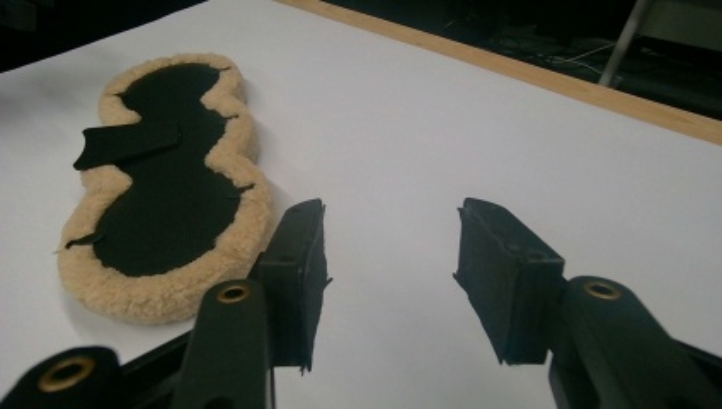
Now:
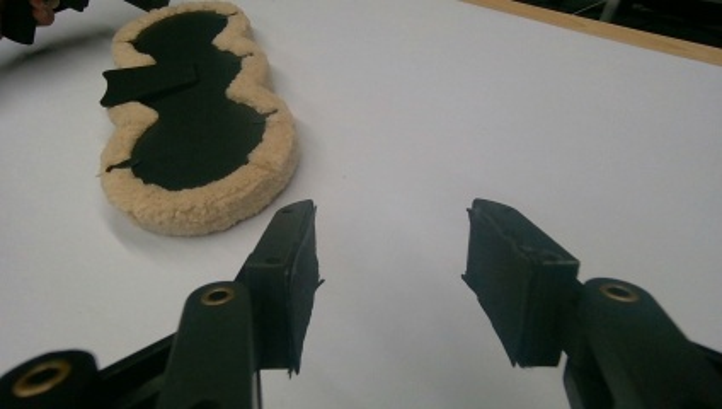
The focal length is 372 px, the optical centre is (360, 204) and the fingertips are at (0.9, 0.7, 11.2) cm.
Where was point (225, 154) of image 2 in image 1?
[193, 234]
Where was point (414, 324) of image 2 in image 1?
out of view
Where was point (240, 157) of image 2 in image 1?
[208, 240]
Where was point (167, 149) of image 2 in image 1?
[134, 224]
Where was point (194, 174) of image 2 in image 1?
[157, 258]
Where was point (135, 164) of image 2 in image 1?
[97, 240]
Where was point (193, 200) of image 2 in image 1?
[150, 291]
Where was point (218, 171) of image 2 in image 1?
[182, 256]
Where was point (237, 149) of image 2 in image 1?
[206, 229]
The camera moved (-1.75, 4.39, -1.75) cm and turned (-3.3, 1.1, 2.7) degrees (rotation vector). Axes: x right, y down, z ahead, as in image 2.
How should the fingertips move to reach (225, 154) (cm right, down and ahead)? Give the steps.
In image 1: (193, 234)
Lens distortion: small
Corrected for the turn = (193, 234) rotated by (3.3, -1.1, -2.7) degrees = (186, 221)
Parallax in y = 221 − 154 = 67 px
Pixels from centre = 221 − 204 = 17 px
Depth = (focal length × move down − pixels from centre × move ahead) ÷ parallax = (372 × 4.39 − 17 × (-1.75)) ÷ 67 = (1633.08 − (-29.75)) ÷ 67 = 1662.83 ÷ 67 = 24.8 cm
Right of the camera = (x − centre x) × depth ÷ focal length = (225 − 360) × 24.8 ÷ 372 = -9.0 cm
Down from the camera = (y − centre y) × depth ÷ focal length = (154 − 204) × 24.8 ÷ 372 = -3.3 cm
Offset = (right, down, depth) − fingertips = (-9.0, -3.3, 24.8) − (0.9, 0.7, 11.2) = (-9.9, -4.0, 13.6) cm
Between the fingers? no
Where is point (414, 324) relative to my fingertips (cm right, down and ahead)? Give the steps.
In image 1: out of view, so can't triangulate
Estimated depth ≈ 19.7 cm
Right of the camera = (x − centre x) × depth ÷ focal length = (414 − 360) × 19.7 ÷ 372 = 2.9 cm
Down from the camera = (y − centre y) × depth ÷ focal length = (324 − 204) × 19.7 ÷ 372 = 6.4 cm
Offset = (right, down, depth) − fingertips = (2.9, 6.4, 19.7) − (0.9, 0.7, 11.2) = (2.0, 5.7, 8.5) cm
Between the fingers? no
